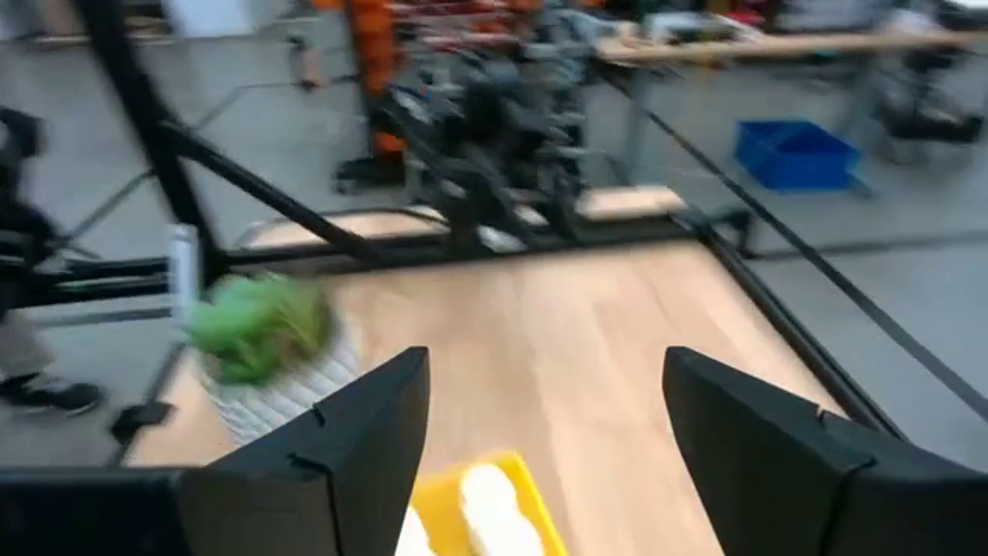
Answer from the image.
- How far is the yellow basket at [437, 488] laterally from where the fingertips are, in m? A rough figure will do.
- 0.06 metres to the left
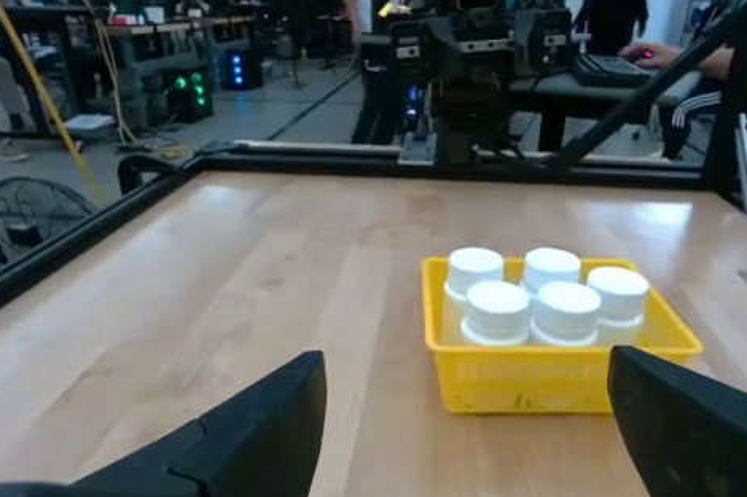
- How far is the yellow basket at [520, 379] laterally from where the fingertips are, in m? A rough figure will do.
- 0.05 metres to the right
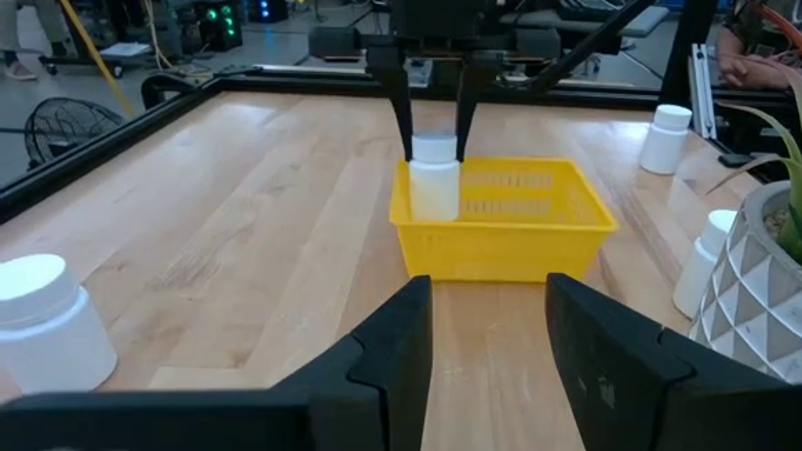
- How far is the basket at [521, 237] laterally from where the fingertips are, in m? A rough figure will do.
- 0.04 metres to the right
